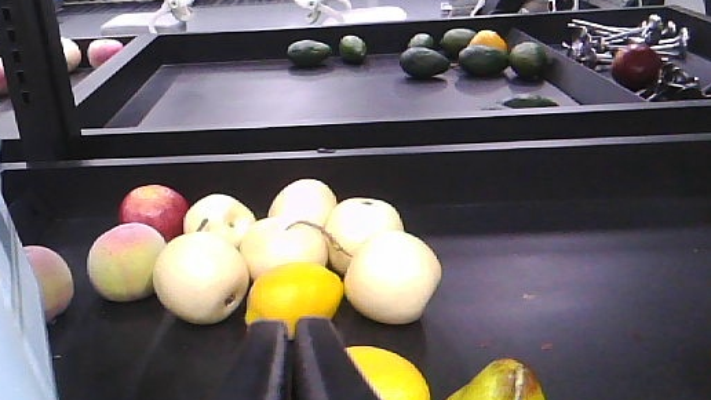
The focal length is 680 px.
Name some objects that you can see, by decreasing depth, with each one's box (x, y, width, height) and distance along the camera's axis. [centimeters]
- green avocado: [338, 34, 29, 31]; 149.2 cm
- green avocado: [287, 40, 45, 28]; 148.0 cm
- yellow lemon: [468, 29, 42, 25]; 138.0 cm
- green avocado: [457, 46, 51, 31]; 133.4 cm
- green avocado: [400, 47, 51, 32]; 133.3 cm
- red apple: [612, 43, 51, 48]; 116.1 cm
- red apple: [118, 183, 71, 58]; 73.3 cm
- pink peach: [87, 222, 78, 80]; 64.8 cm
- pink peach: [25, 246, 49, 77]; 63.4 cm
- yellow lemon: [245, 262, 98, 75]; 57.2 cm

